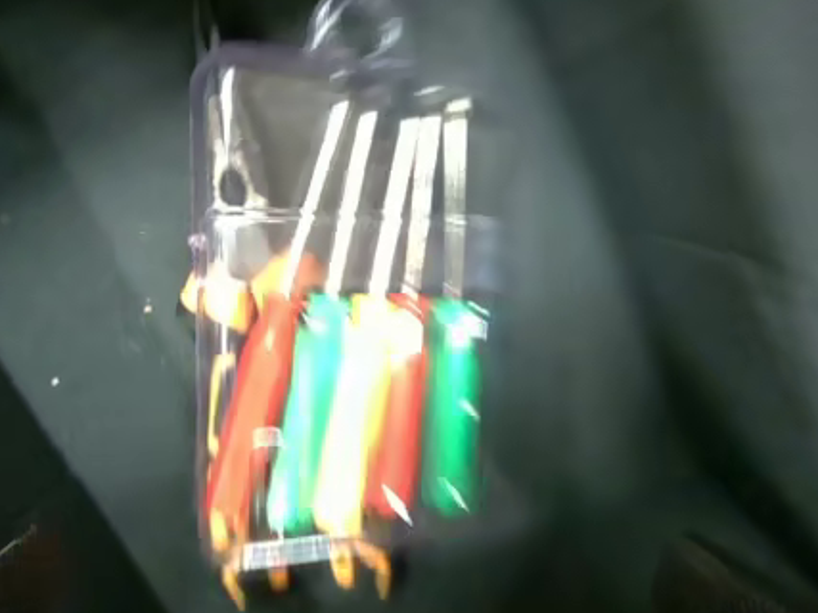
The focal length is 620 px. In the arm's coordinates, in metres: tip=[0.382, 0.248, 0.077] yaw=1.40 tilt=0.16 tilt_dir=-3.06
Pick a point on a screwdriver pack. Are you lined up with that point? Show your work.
Screwdriver pack: pixel (343, 332)
Where the gripper would land: (363, 415)
Offset right in the picture: about -0.005 m
Offset up in the picture: about 0.018 m
Picture right, in the arm's axes = (cos(yaw), sin(yaw)) = (cos(1.40), sin(1.40)) = (0.170, 0.985)
Picture up, in the arm's axes = (-sin(yaw), cos(yaw)) = (-0.985, 0.170)
Move = offset right * picture right + offset up * picture up = -0.005 * (0.170, 0.985) + 0.018 * (-0.985, 0.170) = (-0.019, -0.002) m
New position = tip + move = (0.382, 0.248) + (-0.019, -0.002) = (0.363, 0.246) m
Distance to move = sqrt((-0.019)^2 + (-0.002)^2) = 0.019 m
Lined up (within 0.02 m)? 0.019 < 0.02, so yes
